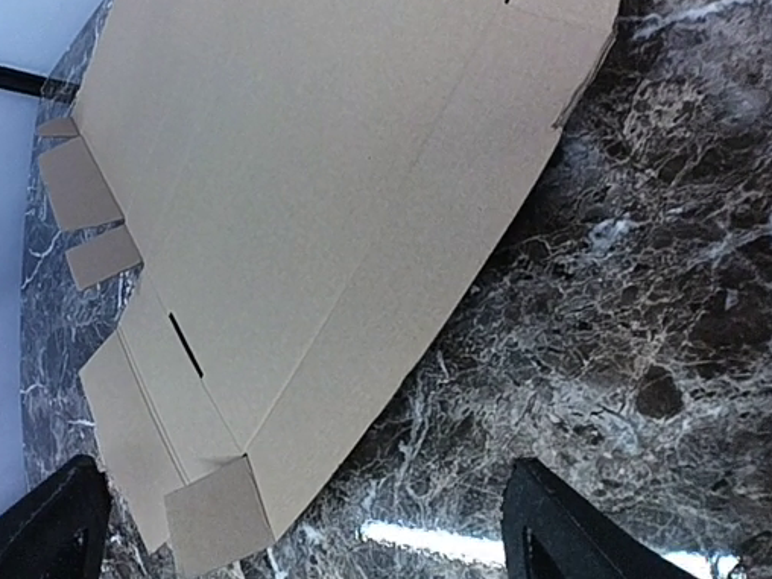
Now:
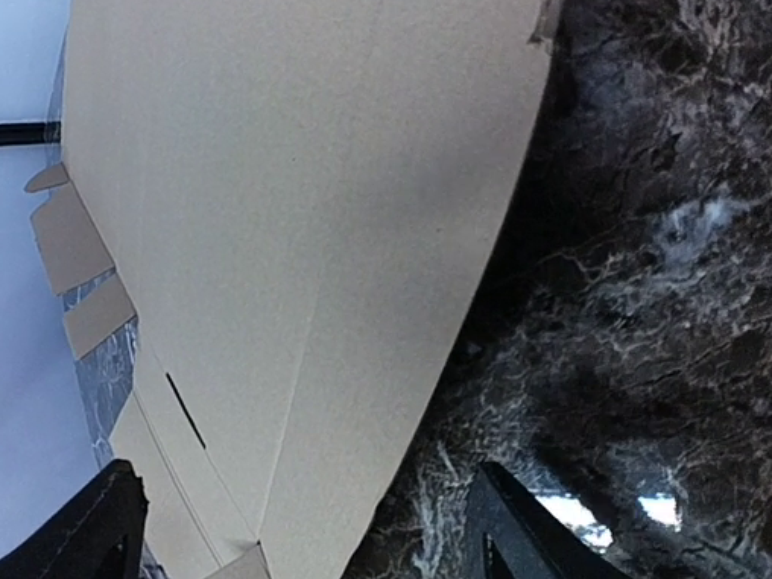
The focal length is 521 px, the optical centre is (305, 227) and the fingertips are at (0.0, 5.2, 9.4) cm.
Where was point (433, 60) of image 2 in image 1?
[492, 121]
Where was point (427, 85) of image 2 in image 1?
[485, 134]
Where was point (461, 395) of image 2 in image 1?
[460, 319]
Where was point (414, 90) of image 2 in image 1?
[475, 134]
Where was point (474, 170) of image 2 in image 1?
[508, 181]
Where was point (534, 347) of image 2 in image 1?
[513, 289]
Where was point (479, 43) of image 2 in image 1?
[522, 120]
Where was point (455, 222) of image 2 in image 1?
[492, 206]
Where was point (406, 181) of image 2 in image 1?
[461, 182]
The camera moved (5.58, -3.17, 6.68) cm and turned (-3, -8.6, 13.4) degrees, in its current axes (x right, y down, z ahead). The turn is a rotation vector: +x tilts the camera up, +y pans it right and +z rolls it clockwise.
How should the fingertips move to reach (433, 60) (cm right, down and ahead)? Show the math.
Same point in image 1: (492, 121)
Lens distortion: too large to triangulate
Depth ≈ 9.9 cm
Right of the camera ≈ 2.6 cm
Down from the camera ≈ -3.4 cm
Offset = (right, down, depth) − fingertips = (2.6, -3.4, 9.9) − (0.0, 5.2, 9.4) = (2.6, -8.6, 0.5) cm
Between the fingers? no
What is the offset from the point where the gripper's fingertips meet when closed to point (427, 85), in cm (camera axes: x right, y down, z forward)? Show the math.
Same point in image 1: (485, 134)
Lens distortion: too large to triangulate
Depth ≈ 10.1 cm
Right of the camera ≈ 2.5 cm
Down from the camera ≈ -2.9 cm
Offset = (right, down, depth) − fingertips = (2.5, -2.9, 10.1) − (0.0, 5.2, 9.4) = (2.5, -8.1, 0.7) cm
Between the fingers? no
